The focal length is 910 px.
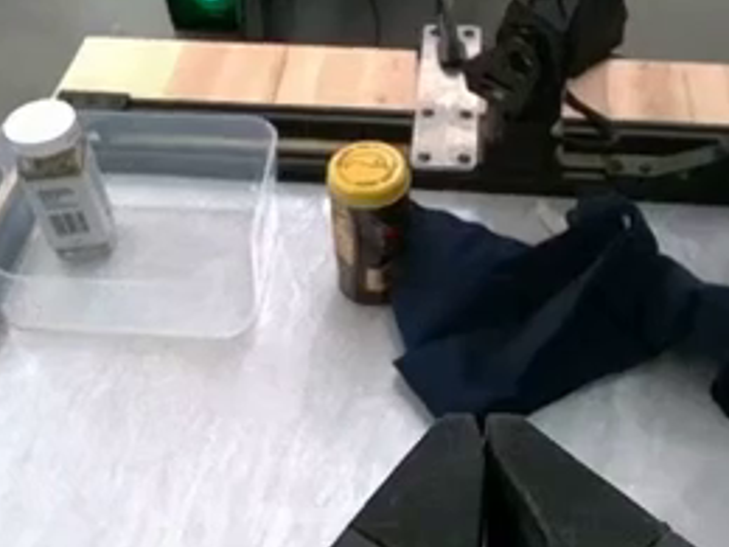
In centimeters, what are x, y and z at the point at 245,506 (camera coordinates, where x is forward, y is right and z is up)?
(52.3, -6.8, -13.5)

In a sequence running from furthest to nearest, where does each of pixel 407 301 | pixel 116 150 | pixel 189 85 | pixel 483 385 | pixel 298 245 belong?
pixel 189 85
pixel 116 150
pixel 298 245
pixel 407 301
pixel 483 385

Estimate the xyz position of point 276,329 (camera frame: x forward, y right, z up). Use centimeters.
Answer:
(61.1, -5.8, -3.8)

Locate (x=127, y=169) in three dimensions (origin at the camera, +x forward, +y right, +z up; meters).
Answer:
(0.729, -0.186, 0.081)

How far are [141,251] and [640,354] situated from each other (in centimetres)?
35.8

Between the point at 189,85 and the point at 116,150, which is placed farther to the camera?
the point at 189,85

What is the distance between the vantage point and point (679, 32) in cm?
223.5

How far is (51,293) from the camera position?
61.2 cm

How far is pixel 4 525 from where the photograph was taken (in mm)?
523

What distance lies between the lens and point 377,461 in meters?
0.539

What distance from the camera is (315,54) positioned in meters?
0.824

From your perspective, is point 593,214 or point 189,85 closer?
point 593,214

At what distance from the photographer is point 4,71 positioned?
7.565 ft

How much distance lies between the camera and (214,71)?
0.813m

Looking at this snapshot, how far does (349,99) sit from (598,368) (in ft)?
1.083

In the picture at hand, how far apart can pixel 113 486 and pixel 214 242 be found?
0.664ft

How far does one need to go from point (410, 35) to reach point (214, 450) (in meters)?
1.911

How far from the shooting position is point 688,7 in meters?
2.309

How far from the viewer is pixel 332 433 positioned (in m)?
0.554

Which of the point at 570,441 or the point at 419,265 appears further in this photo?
the point at 419,265

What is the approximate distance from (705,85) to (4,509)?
62.5cm

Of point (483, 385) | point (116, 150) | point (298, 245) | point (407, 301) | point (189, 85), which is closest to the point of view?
point (483, 385)

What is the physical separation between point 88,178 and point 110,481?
0.679 feet
